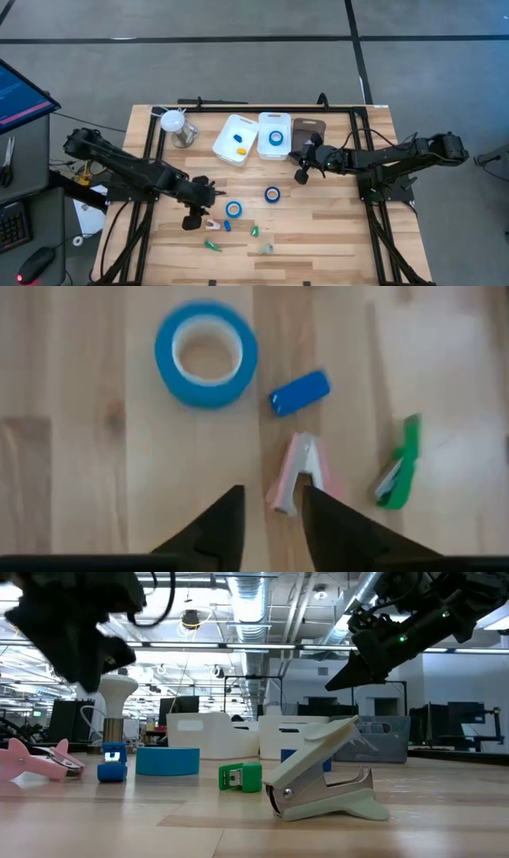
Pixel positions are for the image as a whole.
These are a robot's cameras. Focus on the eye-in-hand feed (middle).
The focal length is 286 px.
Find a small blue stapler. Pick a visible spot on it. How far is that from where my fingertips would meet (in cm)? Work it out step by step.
Where the fingertips would meet: pixel (276, 497), depth ≈ 11.0 cm
Small blue stapler: pixel (300, 392), depth ≈ 18.3 cm
Forward = object depth - fingertip depth = 18.3 - 11.0 = 7.3 cm
Right of the fingertips ≈ 2.3 cm
Down from the fingertips ≈ -5.5 cm
Total distance = √(forward² + right² + down²) = √(7.3² + 2.3² + (-5.5)²) = 9.4 cm
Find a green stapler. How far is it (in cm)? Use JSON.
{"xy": [399, 465], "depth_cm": 20.1}
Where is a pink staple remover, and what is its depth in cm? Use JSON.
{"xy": [297, 470], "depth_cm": 18.6}
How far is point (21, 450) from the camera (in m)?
0.168
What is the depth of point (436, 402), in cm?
22.9
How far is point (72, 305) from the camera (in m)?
0.181
